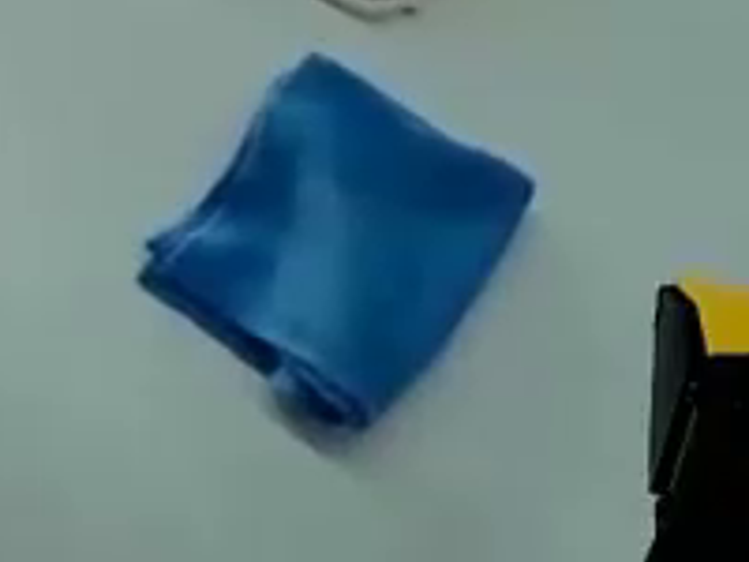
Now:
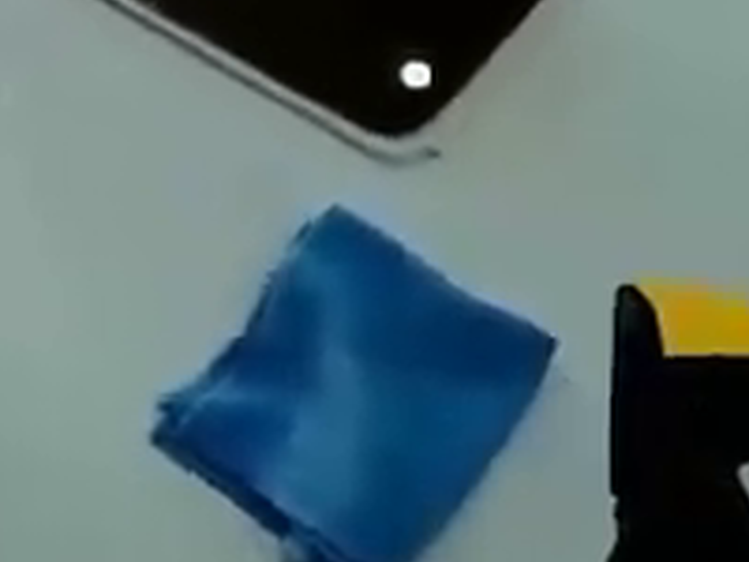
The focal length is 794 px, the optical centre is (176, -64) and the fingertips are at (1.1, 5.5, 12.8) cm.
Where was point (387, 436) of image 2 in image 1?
[373, 273]
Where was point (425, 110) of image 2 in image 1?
out of view
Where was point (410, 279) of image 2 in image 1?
[390, 123]
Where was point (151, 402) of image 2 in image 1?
[137, 242]
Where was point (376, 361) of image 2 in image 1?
[360, 201]
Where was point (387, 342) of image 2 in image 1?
[370, 183]
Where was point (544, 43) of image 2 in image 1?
out of view
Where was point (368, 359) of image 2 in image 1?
[352, 200]
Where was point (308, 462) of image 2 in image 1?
[295, 299]
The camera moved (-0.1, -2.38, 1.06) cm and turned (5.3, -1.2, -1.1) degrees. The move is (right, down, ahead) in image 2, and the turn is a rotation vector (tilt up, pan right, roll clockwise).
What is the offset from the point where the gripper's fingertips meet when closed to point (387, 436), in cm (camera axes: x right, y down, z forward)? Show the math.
Same point in image 1: (373, 273)
Lens distortion: too large to triangulate
Estimated depth: about 17.4 cm
Right of the camera: about 5.6 cm
Down from the camera: about 13.2 cm
Offset = (right, down, depth) - fingertips = (5.6, 13.2, 17.4) - (1.1, 5.5, 12.8) = (4.5, 7.7, 4.6) cm
Would the fingertips close on that exact spot? no
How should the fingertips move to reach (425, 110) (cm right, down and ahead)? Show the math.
Same point in image 1: out of view, so can't triangulate
Estimated depth: about 29.7 cm
Right of the camera: about 9.8 cm
Down from the camera: about 6.9 cm
Offset = (right, down, depth) - fingertips = (9.8, 6.9, 29.7) - (1.1, 5.5, 12.8) = (8.7, 1.4, 16.9) cm
Would the fingertips close on that exact spot? no
